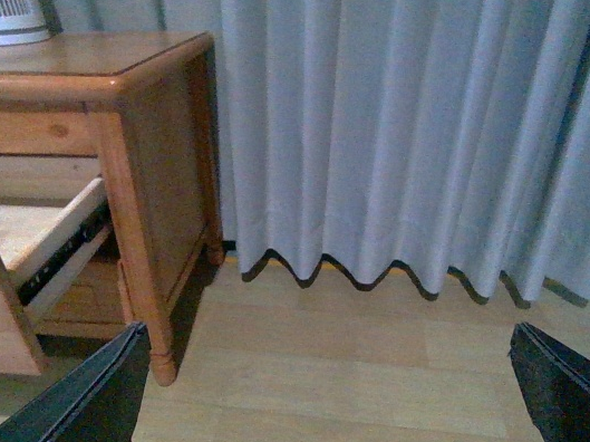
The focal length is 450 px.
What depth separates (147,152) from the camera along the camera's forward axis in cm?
57.1

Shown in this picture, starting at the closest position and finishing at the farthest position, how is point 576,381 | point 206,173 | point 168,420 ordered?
point 576,381 < point 168,420 < point 206,173

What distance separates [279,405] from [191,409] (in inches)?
5.52

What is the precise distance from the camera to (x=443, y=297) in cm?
93.1

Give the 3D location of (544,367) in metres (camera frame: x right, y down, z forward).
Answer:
(0.050, 0.029, 0.087)

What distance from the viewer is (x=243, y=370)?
762mm

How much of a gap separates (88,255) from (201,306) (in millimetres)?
419

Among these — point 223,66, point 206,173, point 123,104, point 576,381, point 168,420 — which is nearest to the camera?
point 576,381

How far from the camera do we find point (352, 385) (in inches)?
28.93

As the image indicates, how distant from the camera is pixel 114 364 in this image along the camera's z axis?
82 mm

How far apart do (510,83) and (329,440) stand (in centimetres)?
64.3

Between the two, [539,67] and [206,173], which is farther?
[206,173]

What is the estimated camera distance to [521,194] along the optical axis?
0.786 meters

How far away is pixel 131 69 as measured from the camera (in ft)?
1.619

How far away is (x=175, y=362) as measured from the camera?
775 mm

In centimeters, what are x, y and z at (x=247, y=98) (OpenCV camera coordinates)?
(-8.4, -21.3, 78.6)

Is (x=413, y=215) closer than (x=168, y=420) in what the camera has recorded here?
No

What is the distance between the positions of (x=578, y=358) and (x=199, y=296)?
0.899 metres

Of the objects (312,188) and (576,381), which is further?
(312,188)

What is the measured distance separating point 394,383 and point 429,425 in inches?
3.61

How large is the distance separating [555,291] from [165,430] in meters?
0.824

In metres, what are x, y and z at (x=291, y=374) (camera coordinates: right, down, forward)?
(-0.006, 0.265, 0.756)

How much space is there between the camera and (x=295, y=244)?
95.6 cm
